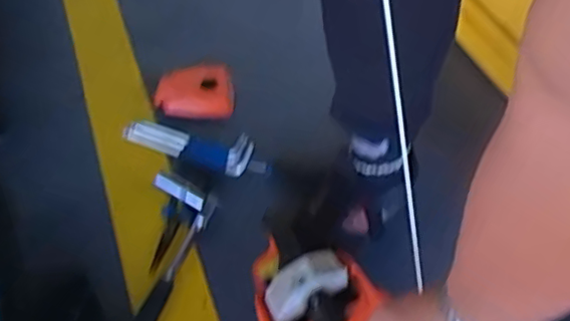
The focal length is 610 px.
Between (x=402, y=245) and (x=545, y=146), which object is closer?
(x=545, y=146)

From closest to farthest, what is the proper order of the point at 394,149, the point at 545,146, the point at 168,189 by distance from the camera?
the point at 545,146 → the point at 394,149 → the point at 168,189

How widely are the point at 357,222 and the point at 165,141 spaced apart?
0.362m

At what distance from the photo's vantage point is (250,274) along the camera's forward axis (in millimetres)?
847

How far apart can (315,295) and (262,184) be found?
324 millimetres

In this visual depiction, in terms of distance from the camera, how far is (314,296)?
619 mm

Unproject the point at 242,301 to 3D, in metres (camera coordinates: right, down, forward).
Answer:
(-0.057, 0.188, 0.826)

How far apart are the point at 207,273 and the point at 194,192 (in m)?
0.123

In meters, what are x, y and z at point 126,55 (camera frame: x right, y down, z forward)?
(-0.339, -0.225, 1.307)

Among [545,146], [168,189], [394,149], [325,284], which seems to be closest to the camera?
[545,146]

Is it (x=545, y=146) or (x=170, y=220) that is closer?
(x=545, y=146)

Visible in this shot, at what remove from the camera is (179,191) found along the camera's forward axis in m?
0.894

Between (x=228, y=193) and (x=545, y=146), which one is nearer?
(x=545, y=146)

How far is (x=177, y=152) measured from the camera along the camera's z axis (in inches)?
39.49

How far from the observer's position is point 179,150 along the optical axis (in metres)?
1.001

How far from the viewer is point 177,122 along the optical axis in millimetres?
1010

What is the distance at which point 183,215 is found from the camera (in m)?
0.911

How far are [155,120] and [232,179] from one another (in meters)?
0.194

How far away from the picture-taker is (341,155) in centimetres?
86.4

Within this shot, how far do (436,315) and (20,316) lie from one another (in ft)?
1.838

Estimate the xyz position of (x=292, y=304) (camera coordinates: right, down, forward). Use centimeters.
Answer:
(0.8, 14.5, 62.6)

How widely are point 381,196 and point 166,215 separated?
1.038 feet

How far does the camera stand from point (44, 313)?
79.7 cm
